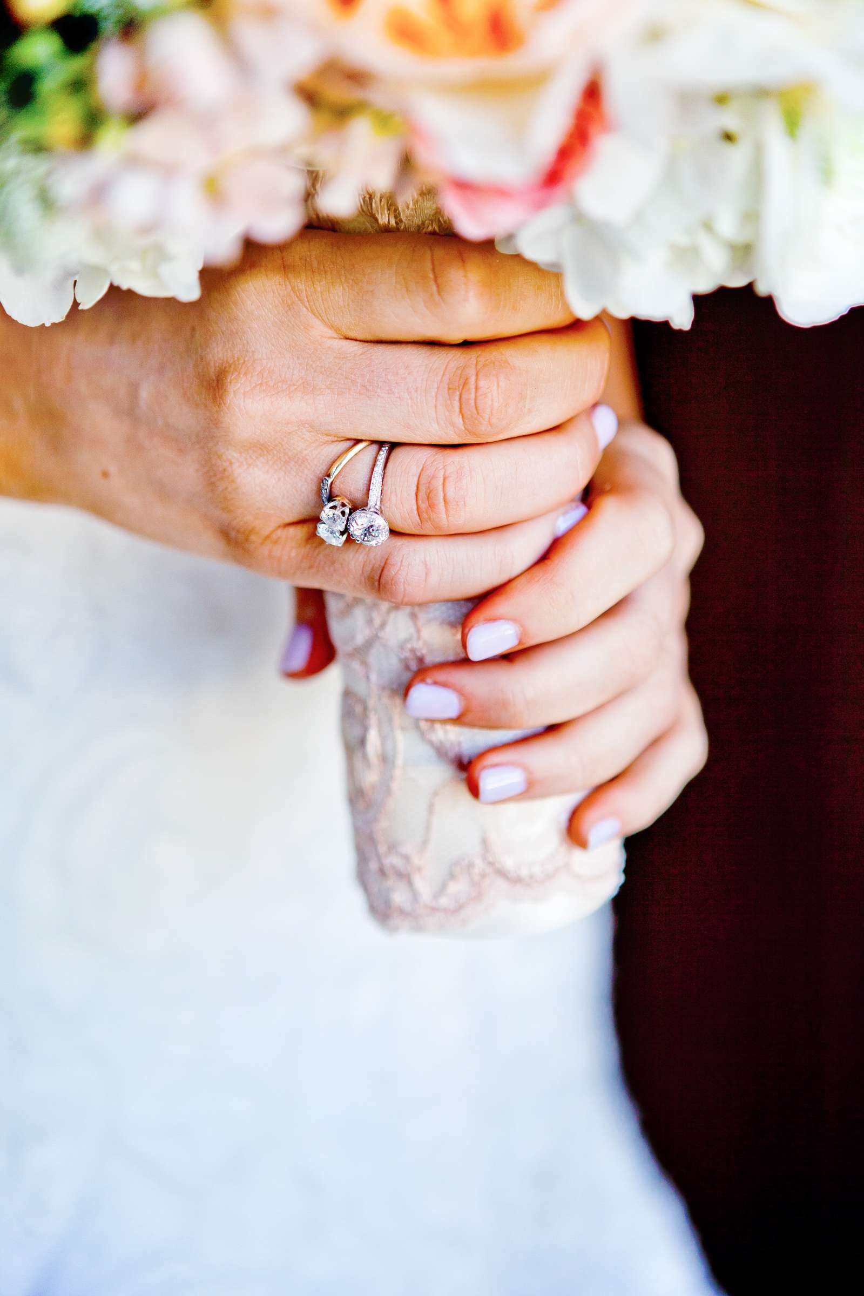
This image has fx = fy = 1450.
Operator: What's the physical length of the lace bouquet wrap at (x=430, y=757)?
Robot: 18.1 centimeters
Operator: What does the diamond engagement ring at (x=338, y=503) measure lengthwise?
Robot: 2.3 centimeters
